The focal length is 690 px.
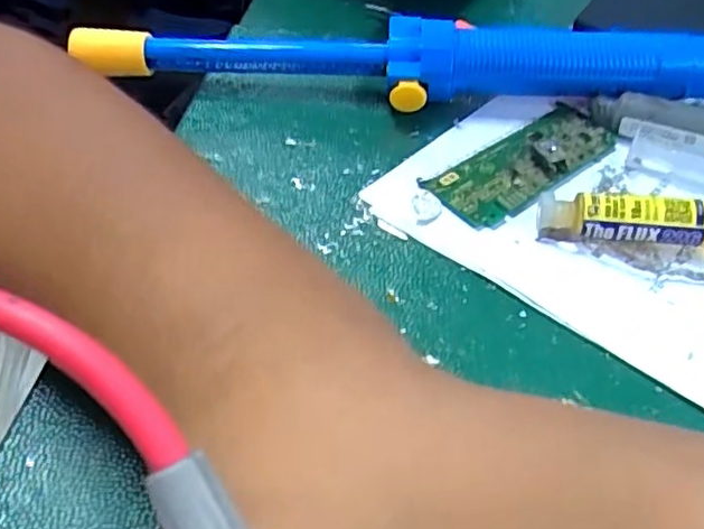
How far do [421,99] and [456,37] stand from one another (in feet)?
0.095

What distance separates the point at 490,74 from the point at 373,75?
51 mm

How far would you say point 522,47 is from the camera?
0.961 feet

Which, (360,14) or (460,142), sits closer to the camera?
(460,142)

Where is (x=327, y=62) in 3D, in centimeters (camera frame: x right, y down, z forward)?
(-1.0, -8.7, 29.6)

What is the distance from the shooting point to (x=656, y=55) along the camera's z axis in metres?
0.294

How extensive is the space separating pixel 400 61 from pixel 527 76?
0.187 ft

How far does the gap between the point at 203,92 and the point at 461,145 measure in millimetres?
115

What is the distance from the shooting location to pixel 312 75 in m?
0.303

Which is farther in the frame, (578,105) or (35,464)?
(578,105)

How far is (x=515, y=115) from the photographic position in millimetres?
300

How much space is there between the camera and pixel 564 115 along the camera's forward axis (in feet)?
0.986

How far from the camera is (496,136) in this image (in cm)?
29.2

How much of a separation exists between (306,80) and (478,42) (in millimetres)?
76

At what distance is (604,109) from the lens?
0.293 metres

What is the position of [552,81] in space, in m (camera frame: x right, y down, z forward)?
(0.087, -0.080, 0.298)

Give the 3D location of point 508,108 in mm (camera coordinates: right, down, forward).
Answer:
(69, -69, 302)

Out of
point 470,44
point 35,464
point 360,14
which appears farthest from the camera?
point 360,14

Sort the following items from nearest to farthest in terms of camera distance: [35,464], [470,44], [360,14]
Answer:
1. [35,464]
2. [470,44]
3. [360,14]

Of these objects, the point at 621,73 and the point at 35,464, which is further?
the point at 621,73

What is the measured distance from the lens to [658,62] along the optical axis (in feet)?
0.965

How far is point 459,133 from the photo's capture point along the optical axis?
0.292 m

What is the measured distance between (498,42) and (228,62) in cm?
11.6
